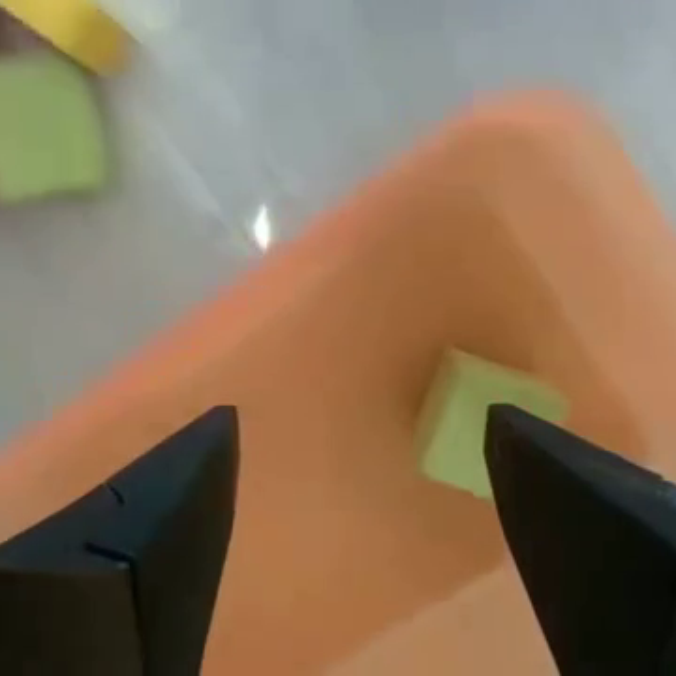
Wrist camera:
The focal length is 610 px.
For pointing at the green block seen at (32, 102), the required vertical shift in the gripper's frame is up.
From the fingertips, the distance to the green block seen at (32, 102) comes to 13.9 cm.
